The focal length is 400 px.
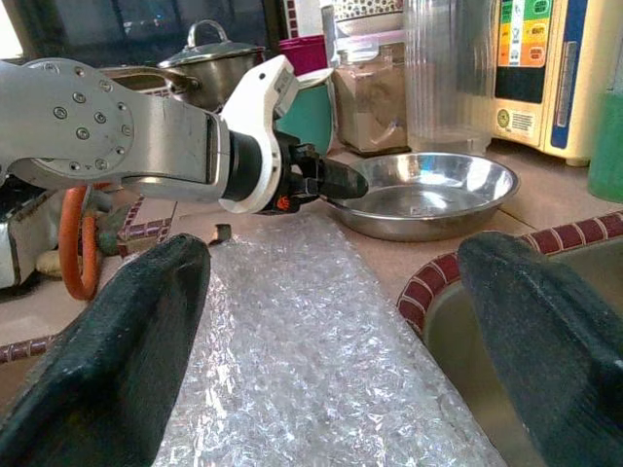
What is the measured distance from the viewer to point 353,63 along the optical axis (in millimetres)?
461

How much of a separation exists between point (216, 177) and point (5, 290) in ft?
1.54

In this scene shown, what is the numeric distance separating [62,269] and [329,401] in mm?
365

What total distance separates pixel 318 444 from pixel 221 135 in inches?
7.13

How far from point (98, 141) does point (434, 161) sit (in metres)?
0.29

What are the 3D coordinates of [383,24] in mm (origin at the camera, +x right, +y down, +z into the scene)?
(82, -230, 436)

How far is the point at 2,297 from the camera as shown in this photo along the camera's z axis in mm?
512

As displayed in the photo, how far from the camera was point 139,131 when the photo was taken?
21.2cm

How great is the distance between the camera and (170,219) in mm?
408

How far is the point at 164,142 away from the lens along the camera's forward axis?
0.22 metres

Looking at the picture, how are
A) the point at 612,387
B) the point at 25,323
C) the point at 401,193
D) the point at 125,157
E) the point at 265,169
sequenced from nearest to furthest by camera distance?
the point at 612,387
the point at 125,157
the point at 265,169
the point at 401,193
the point at 25,323

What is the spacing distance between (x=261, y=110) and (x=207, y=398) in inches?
7.37

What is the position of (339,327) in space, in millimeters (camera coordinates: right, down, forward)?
(14, 48, 190)

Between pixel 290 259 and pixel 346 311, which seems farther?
pixel 290 259

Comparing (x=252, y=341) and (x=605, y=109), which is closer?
(x=252, y=341)

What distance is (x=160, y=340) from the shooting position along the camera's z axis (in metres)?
0.07

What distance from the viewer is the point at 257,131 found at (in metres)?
0.27

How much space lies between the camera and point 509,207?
32.1cm

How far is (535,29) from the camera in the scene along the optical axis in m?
0.35

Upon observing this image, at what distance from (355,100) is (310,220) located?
0.22 metres

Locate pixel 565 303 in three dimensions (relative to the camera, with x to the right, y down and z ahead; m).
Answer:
(0.042, 0.012, 0.064)

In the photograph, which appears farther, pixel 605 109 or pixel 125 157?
pixel 605 109

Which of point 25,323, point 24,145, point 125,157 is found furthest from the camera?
point 25,323
